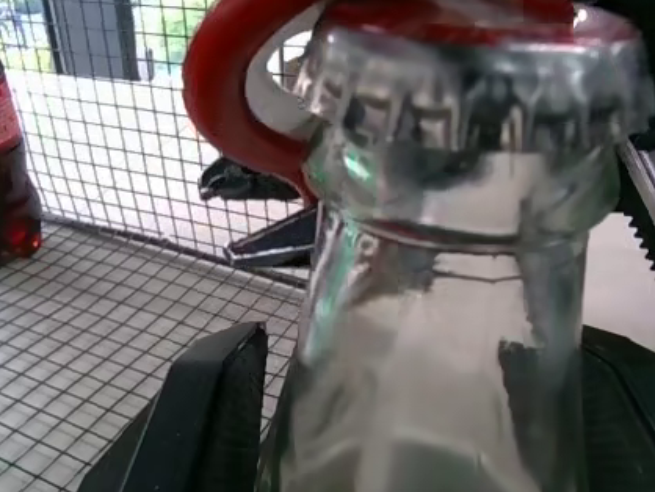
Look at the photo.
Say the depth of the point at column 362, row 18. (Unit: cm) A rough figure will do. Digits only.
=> 6
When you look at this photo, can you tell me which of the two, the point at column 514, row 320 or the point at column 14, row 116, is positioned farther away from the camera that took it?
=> point at column 14, row 116
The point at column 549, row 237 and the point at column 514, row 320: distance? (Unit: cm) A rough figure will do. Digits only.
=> 1
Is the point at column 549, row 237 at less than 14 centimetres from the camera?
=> Yes.
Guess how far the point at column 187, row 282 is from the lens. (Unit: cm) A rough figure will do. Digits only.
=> 35
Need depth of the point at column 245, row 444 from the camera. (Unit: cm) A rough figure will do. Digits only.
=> 8
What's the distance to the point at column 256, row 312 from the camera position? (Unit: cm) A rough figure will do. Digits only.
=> 33
